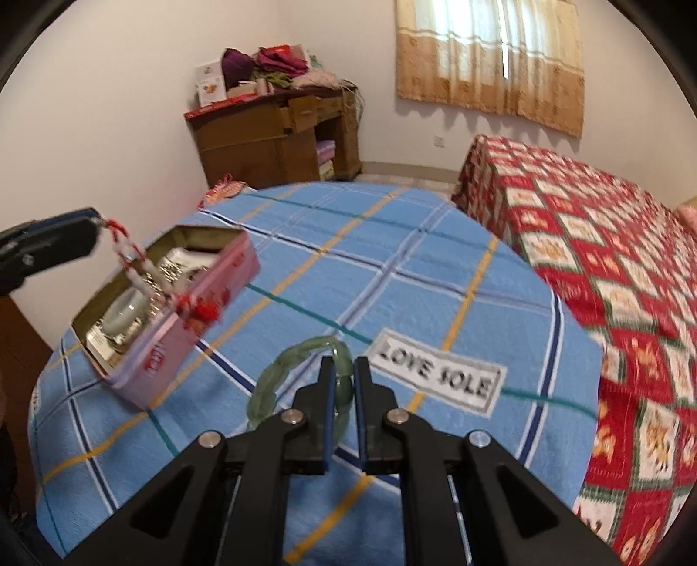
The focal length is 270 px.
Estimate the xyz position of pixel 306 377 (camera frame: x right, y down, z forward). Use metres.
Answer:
(-0.024, 0.056, 0.179)

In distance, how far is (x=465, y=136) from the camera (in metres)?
1.625

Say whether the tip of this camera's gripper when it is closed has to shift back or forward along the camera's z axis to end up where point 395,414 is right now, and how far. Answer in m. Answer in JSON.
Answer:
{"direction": "back", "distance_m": 0.052}

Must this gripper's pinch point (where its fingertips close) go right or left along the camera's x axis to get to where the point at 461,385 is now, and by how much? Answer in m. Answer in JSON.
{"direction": "right", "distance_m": 0.077}

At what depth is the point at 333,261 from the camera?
10.60 inches

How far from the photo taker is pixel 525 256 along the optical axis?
0.981ft

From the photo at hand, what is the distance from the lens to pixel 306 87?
3.784 ft

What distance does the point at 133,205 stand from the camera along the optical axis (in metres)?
0.910

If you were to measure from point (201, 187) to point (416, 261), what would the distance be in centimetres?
147.8

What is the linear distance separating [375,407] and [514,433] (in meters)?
0.104

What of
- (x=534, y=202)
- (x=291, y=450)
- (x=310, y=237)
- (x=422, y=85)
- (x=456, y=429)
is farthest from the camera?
(x=422, y=85)

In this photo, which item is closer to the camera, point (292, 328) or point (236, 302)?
point (292, 328)

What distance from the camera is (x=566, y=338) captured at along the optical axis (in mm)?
138

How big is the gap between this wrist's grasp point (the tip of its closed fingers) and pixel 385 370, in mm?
58

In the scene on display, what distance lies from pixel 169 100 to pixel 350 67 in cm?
139.2

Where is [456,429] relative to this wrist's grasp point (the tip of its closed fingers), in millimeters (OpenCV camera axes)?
(68, 42, 5)

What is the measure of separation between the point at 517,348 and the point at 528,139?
2204mm

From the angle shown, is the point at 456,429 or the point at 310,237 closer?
the point at 456,429

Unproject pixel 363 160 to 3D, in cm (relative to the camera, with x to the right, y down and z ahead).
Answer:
(19.6, -118.4, 209.0)

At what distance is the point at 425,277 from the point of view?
0.232m

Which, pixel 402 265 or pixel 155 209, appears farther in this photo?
pixel 155 209

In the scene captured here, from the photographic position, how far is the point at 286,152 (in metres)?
1.093

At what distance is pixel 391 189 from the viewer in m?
0.381

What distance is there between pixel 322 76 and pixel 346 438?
67.76 inches

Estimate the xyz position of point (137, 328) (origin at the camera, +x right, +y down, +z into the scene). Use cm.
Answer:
(-21.7, 3.3, 22.4)

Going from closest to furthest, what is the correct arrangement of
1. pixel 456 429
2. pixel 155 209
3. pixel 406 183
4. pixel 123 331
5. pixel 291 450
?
pixel 291 450 → pixel 456 429 → pixel 123 331 → pixel 155 209 → pixel 406 183

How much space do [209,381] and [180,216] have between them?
1371mm
